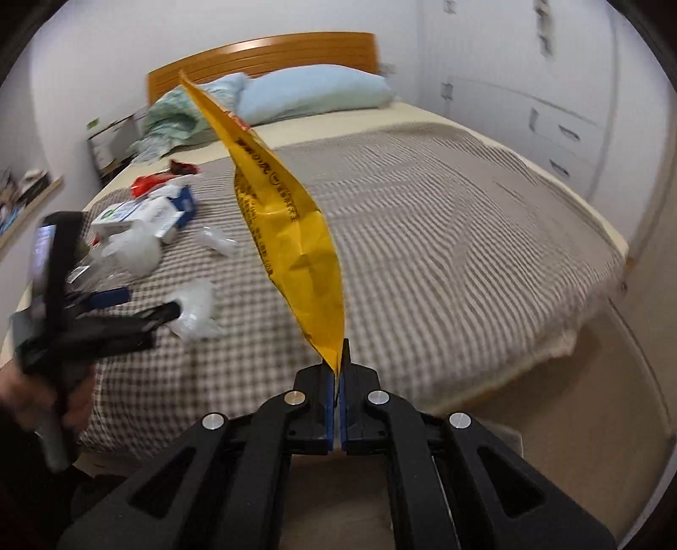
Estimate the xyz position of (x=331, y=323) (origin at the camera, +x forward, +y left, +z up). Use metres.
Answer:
(0.110, 0.002, -0.018)

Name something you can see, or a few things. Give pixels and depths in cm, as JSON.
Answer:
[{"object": "yellow bag", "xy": [292, 220], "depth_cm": 10.2}]

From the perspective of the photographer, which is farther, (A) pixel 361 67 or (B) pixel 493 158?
(A) pixel 361 67

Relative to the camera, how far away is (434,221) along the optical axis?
38.9cm

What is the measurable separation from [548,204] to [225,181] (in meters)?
0.779

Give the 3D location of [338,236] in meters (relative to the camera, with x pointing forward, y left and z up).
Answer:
(0.366, -0.003, 0.064)

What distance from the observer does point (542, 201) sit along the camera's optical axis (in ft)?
1.499

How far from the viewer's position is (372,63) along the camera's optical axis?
4.809 ft

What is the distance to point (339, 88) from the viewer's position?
3.512 feet

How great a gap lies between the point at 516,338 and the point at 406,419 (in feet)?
0.844

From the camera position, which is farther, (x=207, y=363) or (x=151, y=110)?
(x=151, y=110)

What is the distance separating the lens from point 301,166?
0.577 m

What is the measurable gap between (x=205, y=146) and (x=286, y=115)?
440 millimetres

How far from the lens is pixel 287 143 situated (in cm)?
76.0

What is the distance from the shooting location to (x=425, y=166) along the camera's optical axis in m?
0.562

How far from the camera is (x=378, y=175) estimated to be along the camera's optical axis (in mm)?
519

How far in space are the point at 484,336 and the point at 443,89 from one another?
205.7cm

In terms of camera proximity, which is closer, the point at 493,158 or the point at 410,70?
the point at 493,158
